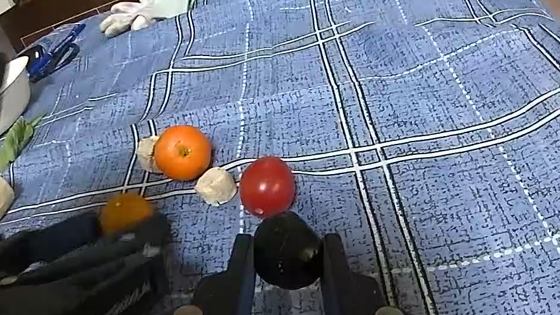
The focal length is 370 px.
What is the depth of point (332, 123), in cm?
24.0
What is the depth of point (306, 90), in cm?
27.0
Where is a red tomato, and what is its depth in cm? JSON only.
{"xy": [267, 186], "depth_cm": 18.5}
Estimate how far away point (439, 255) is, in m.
0.157
